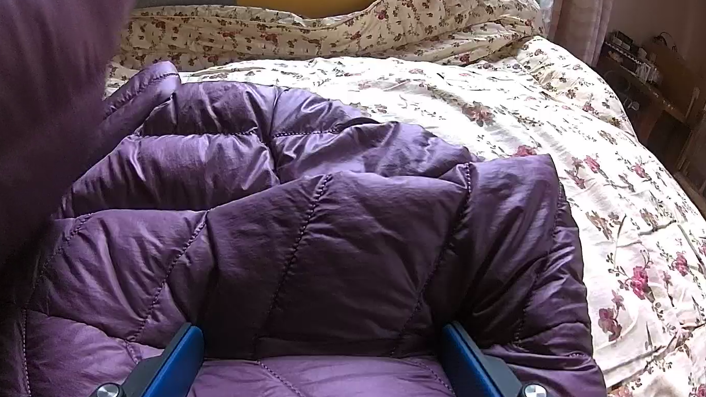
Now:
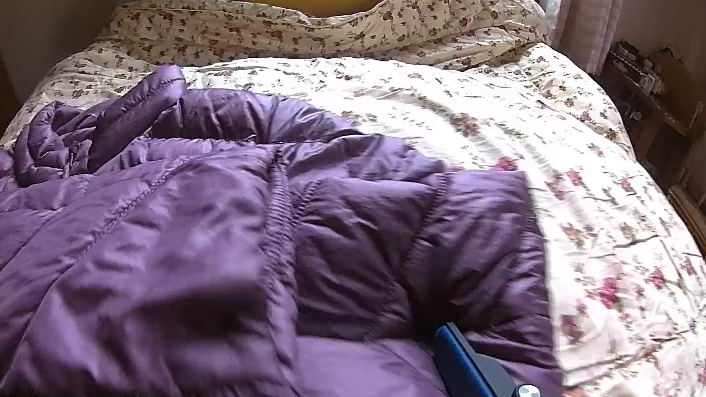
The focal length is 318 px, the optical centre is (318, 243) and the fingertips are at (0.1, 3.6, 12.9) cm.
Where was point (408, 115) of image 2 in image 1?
[419, 106]
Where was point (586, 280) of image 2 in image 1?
[617, 271]
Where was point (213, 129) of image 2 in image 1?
[210, 123]
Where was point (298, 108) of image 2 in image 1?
[303, 97]
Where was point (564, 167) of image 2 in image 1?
[581, 154]
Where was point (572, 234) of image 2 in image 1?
[599, 223]
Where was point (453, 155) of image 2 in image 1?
[472, 145]
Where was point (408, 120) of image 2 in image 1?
[419, 110]
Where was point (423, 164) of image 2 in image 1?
[447, 152]
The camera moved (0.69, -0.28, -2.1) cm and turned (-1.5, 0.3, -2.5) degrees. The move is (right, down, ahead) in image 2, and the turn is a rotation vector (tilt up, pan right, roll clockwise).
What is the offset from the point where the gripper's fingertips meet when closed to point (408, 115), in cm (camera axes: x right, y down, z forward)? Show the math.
In image 1: (419, 106)
Lens distortion: too large to triangulate
Depth by eye: about 23.9 cm
Right of the camera: about 7.4 cm
Down from the camera: about -10.5 cm
From the fingertips = (right, down, depth) - fingertips = (7.4, -10.5, 23.9) - (0.1, 3.6, 12.9) = (7.3, -14.1, 11.0) cm
Between the fingers? no
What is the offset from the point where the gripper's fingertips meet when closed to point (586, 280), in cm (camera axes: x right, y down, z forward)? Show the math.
In image 1: (617, 271)
Lens distortion: too large to triangulate
Depth by eye: about 14.7 cm
Right of the camera: about 17.0 cm
Down from the camera: about 2.4 cm
From the fingertips = (right, down, depth) - fingertips = (17.0, 2.4, 14.7) - (0.1, 3.6, 12.9) = (16.9, -1.2, 1.8) cm
Between the fingers? no
